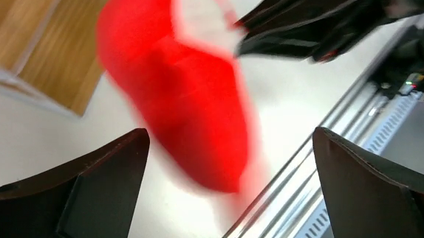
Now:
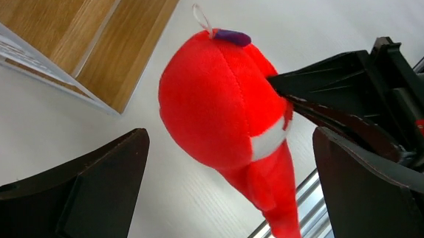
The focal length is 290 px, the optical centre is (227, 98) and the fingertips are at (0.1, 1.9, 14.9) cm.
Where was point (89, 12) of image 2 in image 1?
[30, 2]
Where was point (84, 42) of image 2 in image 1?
[25, 34]
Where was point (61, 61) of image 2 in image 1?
out of view
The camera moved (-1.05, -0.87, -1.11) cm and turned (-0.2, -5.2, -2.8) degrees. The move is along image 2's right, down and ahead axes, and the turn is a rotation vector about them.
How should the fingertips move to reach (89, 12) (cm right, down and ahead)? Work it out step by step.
Match in image 1: (30, 2)
Lens distortion: too large to triangulate
Estimated depth ~ 24.0 cm
Right of the camera ~ -11.6 cm
Down from the camera ~ -7.2 cm
From the fingertips = (right, down, depth) - fingertips = (-11.6, -7.2, 24.0) - (0.1, 1.9, 14.9) = (-11.7, -9.1, 9.1) cm
Between the fingers? no
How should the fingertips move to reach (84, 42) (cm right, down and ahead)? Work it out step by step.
Match in image 1: (25, 34)
Lens distortion: small, but the parallax is too slight for a reliable depth
Estimated depth ~ 23.5 cm
Right of the camera = (x - centre x) * depth / focal length = (84 - 227) * 23.5 / 290 = -11.6 cm
Down from the camera = (y - centre y) * depth / focal length = (42 - 98) * 23.5 / 290 = -4.5 cm
From the fingertips = (right, down, depth) - fingertips = (-11.6, -4.5, 23.5) - (0.1, 1.9, 14.9) = (-11.7, -6.4, 8.6) cm
Between the fingers? no
